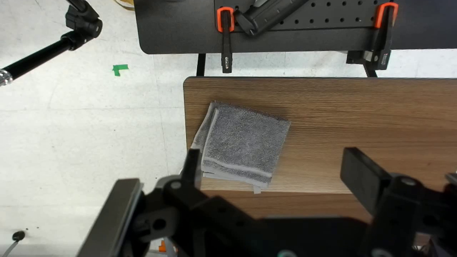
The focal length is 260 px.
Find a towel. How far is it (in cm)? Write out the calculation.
Pixel: (240, 136)
Opposite edges: (196, 133), (278, 158)
Size in the image = √((278 − 196)² + (158 − 133)²) = 86 px
True size ≈ 18.5 cm
Distance from the camera = focal length × true size / size in the image = 260 × 18.5 / 86 = 55.9 cm
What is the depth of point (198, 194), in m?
0.11
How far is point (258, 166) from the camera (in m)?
0.57
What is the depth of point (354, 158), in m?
0.15
